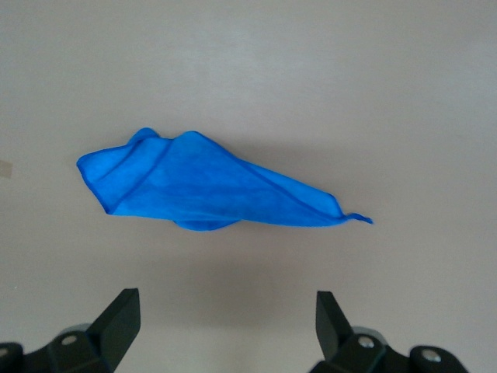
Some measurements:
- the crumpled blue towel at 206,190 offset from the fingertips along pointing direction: 27.2 centimeters.
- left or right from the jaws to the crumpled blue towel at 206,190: Left.
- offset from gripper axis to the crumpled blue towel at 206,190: Left 5.0 centimeters and up 2.4 centimeters.
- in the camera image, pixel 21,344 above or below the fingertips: Below.
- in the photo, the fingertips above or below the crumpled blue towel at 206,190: Below.
